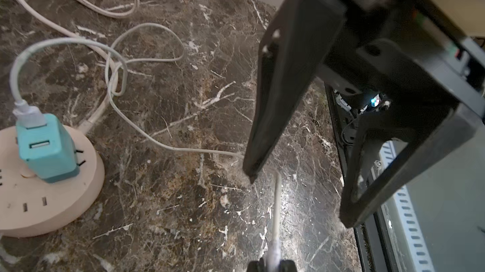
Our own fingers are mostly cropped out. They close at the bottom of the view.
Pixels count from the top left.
**Question:** In which direction and by how much should the end effector translate sideways to align with the teal adapter at (45, 142) (millimetres)? Digits only. Positive means left.
**Answer:** +183

**Question:** The teal adapter at (45, 142) — how far ahead of the fingertips along the approach axis (millimetres)? Digits only.
**Answer:** 101

**Question:** How far do you have to raise or lower the gripper, in its own frame, to point straight at the teal adapter at (45, 142) (millimetres)? Digits only. Positive means down.
**Answer:** -6

